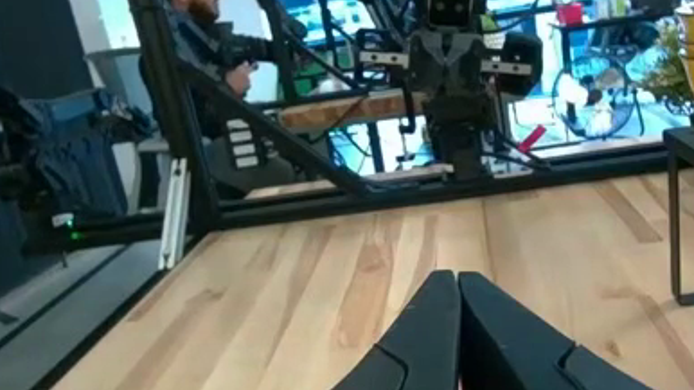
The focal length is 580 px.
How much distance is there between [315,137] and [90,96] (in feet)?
2.865

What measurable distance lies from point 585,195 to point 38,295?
3.021 m

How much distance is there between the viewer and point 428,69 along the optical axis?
1.831ft

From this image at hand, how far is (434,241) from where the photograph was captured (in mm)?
639

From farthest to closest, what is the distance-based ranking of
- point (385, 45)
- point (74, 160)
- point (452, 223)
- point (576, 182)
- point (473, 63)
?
1. point (74, 160)
2. point (576, 182)
3. point (452, 223)
4. point (385, 45)
5. point (473, 63)

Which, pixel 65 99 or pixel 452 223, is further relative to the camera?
pixel 65 99

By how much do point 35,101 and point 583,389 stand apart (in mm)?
924

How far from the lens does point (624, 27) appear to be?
150.76 inches

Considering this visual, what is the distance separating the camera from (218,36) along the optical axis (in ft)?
6.686

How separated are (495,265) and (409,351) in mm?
503

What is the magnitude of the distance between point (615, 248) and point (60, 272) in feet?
11.090

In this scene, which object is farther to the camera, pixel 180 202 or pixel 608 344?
pixel 180 202

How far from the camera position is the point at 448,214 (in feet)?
2.334

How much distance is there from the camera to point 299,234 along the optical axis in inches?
29.43

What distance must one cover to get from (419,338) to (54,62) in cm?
368.7

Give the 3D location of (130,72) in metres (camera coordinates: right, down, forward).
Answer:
(-0.815, -0.465, 2.335)

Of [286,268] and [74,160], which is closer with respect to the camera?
[286,268]

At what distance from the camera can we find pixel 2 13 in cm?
307.3

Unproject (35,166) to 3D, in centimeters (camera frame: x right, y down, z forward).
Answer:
(-41.4, -3.8, 83.1)

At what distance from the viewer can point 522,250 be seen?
56.7 centimetres

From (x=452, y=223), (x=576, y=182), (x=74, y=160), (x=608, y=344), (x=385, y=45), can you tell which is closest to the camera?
(x=608, y=344)

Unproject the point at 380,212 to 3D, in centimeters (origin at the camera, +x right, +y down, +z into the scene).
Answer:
(4.6, 2.4, 76.9)

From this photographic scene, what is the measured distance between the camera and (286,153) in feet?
2.539
